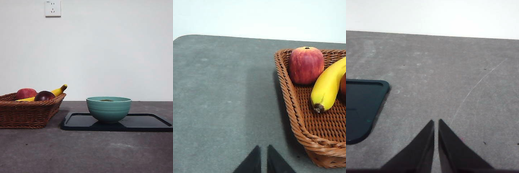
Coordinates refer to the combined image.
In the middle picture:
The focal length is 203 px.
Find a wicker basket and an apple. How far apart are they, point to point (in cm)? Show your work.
Wicker basket: pixel (315, 142), depth ≈ 20.9 cm
Apple: pixel (305, 65), depth ≈ 37.2 cm
Offset across the image ≈ 11.1 cm
Depth offset = 37.2 − 20.9 = 16.3 cm
Straight-line distance = √(offset across the image² + depth offset²) = √(11.1² + 16.3²) = 19.7 cm
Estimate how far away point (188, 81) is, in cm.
41.9
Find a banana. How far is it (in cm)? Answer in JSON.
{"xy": [332, 77], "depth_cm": 35.6}
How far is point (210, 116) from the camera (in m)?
0.327
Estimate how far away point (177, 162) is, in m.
0.250
